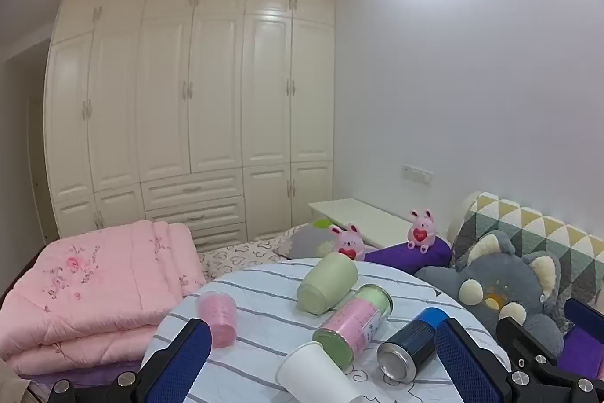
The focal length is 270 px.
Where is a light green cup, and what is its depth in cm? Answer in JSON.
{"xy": [330, 279], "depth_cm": 45.4}
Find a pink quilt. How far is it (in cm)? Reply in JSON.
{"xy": [123, 297], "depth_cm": 70.3}
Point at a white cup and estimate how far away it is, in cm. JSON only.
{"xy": [309, 372], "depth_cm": 26.8}
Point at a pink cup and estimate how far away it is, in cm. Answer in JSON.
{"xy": [216, 309], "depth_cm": 36.9}
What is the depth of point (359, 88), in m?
1.745
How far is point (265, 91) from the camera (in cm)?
178.6
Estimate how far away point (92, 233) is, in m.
1.102
